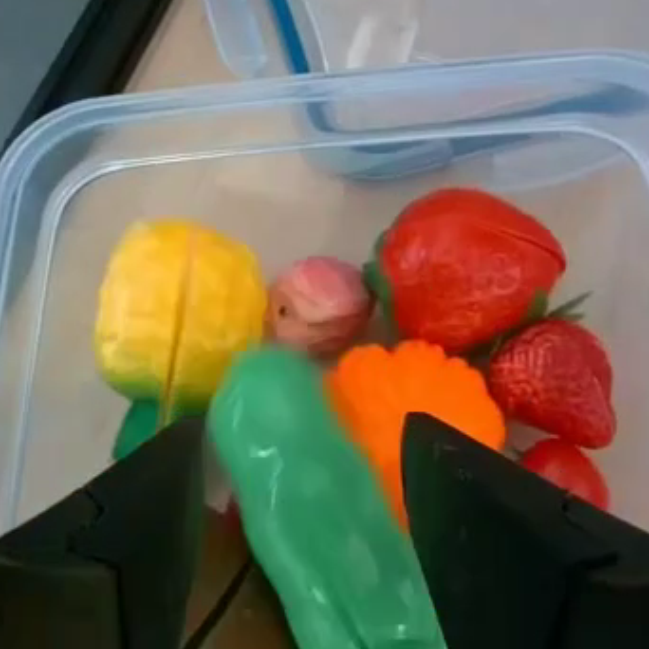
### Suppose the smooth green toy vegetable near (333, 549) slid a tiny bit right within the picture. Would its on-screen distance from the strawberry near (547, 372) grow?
no

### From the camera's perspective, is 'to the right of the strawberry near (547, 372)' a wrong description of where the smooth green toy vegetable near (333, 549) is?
yes

